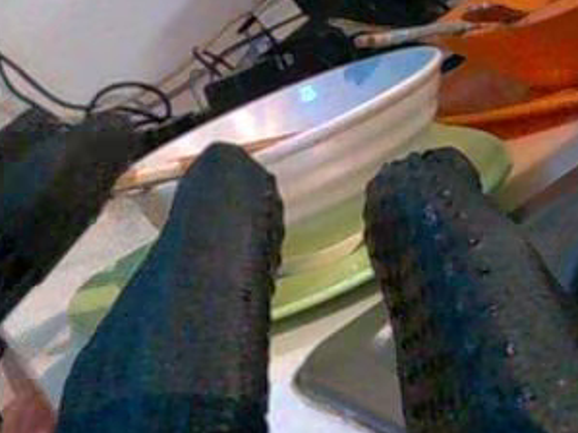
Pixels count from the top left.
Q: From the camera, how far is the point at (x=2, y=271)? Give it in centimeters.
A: Approx. 22.9 cm.
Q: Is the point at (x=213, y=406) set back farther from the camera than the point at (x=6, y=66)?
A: No.
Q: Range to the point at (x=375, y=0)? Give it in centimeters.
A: Approx. 76.1 cm.
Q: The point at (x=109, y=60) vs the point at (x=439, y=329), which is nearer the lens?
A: The point at (x=439, y=329).
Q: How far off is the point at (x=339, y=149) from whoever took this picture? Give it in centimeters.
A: Approx. 28.5 cm.
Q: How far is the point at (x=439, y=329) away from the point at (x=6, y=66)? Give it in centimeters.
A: Approx. 84.6 cm.
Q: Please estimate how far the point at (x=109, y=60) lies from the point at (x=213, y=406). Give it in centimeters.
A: Approx. 85.9 cm.
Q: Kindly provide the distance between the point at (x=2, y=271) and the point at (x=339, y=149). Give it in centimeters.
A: Approx. 12.4 cm.
